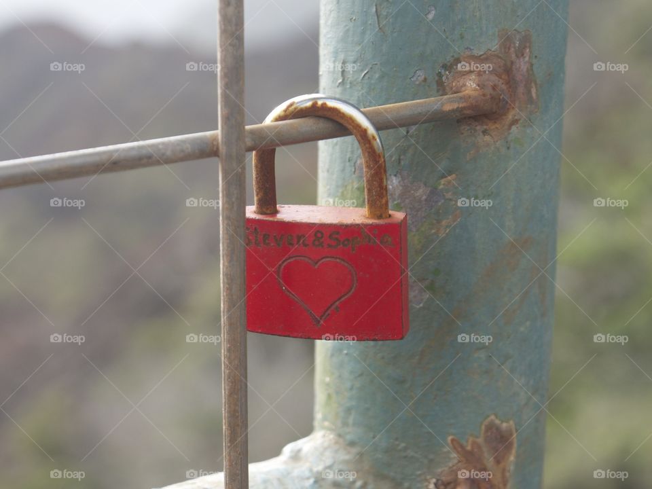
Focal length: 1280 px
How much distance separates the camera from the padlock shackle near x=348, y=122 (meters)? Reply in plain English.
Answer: The z-distance from the camera to the padlock shackle near x=348, y=122 is 0.305 m.
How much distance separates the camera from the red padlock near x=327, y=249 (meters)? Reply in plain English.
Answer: The z-distance from the camera to the red padlock near x=327, y=249 is 0.316 m.
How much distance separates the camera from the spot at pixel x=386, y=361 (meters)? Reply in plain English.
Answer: The z-distance from the camera to the spot at pixel x=386, y=361 is 0.345 m.
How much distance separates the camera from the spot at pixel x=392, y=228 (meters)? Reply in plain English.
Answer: The z-distance from the camera to the spot at pixel x=392, y=228 is 0.315 m.
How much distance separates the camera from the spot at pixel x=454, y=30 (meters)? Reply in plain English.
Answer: The z-distance from the camera to the spot at pixel x=454, y=30 is 0.323 m.
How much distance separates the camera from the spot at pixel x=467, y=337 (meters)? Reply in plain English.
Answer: The z-distance from the camera to the spot at pixel x=467, y=337 is 0.339 m.
